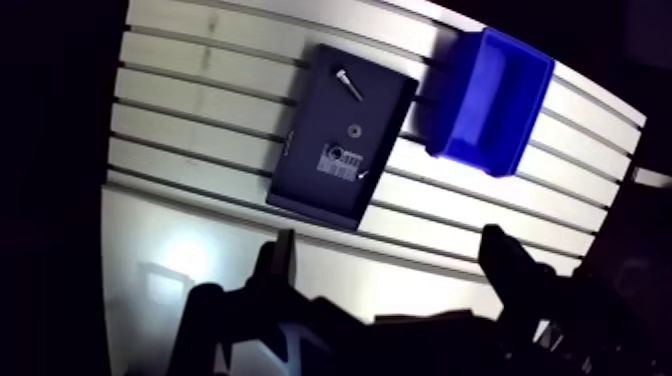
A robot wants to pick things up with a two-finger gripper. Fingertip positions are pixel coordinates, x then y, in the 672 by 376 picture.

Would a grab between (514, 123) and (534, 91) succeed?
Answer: No

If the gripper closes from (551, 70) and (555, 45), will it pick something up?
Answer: No

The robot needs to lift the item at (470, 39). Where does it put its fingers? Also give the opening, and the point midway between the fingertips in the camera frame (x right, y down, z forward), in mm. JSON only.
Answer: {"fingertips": [[447, 57], [482, 72]], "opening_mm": 47, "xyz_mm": [166, -146, 404]}

